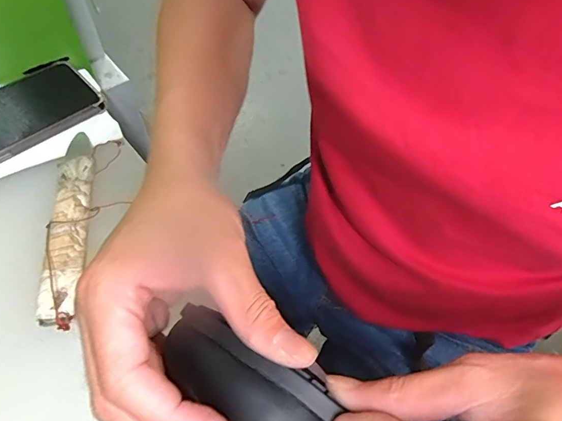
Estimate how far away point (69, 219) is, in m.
0.302
